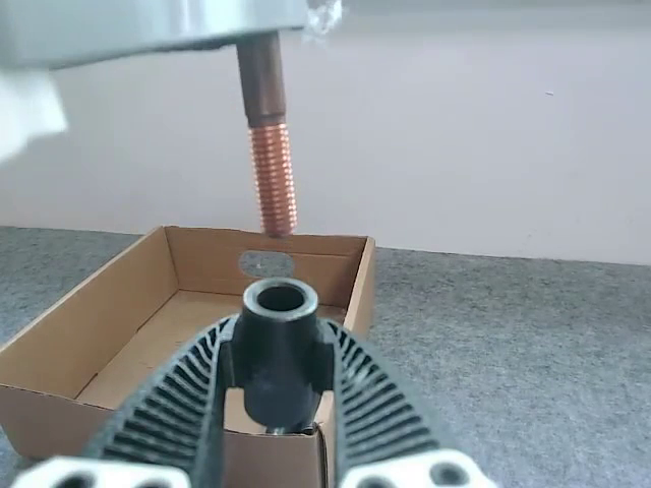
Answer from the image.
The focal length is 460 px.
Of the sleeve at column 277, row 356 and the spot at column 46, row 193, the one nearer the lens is the sleeve at column 277, row 356.
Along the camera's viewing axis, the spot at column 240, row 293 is 16 in out.
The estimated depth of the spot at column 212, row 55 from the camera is 17 in.
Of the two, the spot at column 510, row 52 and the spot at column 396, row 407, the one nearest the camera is the spot at column 396, row 407.
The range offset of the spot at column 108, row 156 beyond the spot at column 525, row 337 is 6 in.
